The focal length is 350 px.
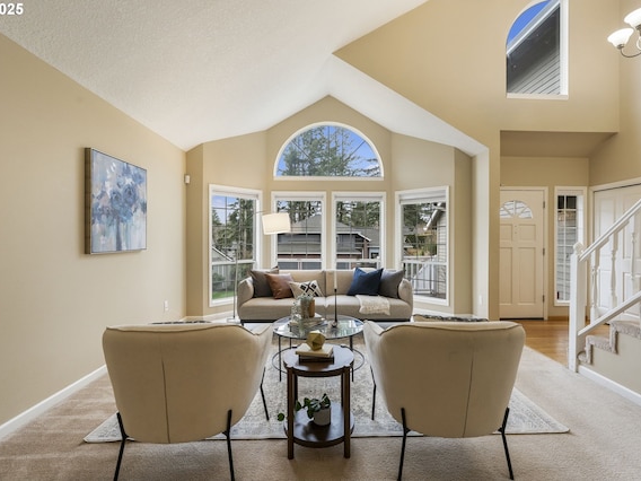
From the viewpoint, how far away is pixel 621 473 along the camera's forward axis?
1813 millimetres

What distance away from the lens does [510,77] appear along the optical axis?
4889mm

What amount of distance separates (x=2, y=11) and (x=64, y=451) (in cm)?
256

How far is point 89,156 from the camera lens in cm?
293

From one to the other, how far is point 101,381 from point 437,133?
15.3 ft

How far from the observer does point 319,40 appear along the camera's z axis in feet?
12.3

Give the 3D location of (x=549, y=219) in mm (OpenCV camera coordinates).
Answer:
(3326, -304, 4991)

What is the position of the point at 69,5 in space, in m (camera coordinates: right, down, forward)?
(-1.46, -1.37, 2.10)

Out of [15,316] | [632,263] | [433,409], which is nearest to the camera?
[433,409]

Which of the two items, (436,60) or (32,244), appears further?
(436,60)

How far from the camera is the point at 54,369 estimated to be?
8.70ft

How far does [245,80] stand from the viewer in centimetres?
380

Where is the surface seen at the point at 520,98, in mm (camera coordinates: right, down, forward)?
(2521, -1780, 4329)

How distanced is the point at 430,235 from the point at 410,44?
260 cm

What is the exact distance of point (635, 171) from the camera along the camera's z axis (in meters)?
4.13

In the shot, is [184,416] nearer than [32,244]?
Yes

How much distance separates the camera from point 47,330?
258 cm

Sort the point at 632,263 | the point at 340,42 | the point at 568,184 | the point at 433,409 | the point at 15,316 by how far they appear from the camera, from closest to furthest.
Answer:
the point at 433,409 < the point at 15,316 < the point at 632,263 < the point at 340,42 < the point at 568,184

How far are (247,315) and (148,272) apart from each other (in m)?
1.19

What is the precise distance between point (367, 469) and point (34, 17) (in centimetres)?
322

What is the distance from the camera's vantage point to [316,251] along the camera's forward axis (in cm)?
574

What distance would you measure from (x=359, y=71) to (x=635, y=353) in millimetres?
3849

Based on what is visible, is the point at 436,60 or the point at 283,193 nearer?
the point at 436,60
